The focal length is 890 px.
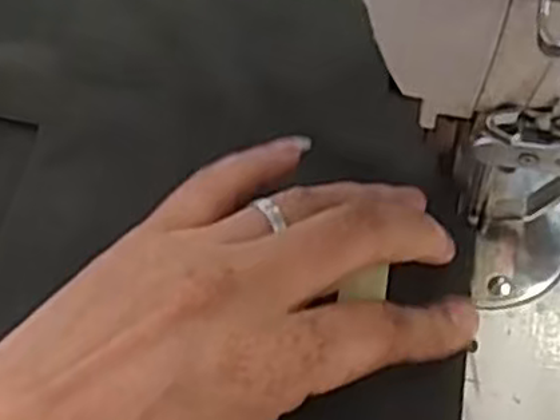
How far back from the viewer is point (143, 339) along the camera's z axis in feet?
0.748

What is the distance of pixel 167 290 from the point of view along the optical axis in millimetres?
234

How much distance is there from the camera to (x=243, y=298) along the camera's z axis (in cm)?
23.2

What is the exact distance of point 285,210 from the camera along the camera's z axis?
0.258 metres

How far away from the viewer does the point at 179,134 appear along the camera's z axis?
318 mm

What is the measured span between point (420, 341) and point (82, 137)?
140 mm

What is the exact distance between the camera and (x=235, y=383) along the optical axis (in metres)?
0.220

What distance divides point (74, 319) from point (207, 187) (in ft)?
0.183

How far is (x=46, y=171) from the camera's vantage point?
0.311 metres

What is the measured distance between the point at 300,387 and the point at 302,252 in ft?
0.121

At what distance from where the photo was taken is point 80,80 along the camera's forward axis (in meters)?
0.329

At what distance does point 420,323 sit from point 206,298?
67mm

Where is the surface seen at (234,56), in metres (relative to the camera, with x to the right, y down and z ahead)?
(-0.016, -0.055, 0.331)

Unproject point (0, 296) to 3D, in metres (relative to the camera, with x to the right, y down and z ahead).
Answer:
(-0.087, 0.027, 0.281)

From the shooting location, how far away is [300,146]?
29.3 centimetres

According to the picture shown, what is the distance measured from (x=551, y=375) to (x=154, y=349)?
0.127m

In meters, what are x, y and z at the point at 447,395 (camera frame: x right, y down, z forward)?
(0.052, 0.057, 0.271)

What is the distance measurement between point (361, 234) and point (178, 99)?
10.6cm
